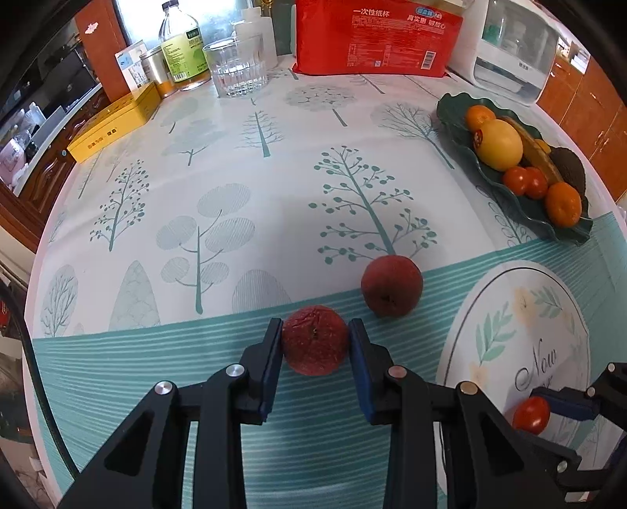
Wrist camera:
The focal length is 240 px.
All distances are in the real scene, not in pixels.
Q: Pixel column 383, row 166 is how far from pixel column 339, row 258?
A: 0.096 m
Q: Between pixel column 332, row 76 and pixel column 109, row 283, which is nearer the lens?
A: pixel column 109, row 283
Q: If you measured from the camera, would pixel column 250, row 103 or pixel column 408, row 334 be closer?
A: pixel column 408, row 334
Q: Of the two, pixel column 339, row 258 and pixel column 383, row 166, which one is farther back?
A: pixel column 383, row 166
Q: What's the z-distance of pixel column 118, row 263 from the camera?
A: 0.156 m
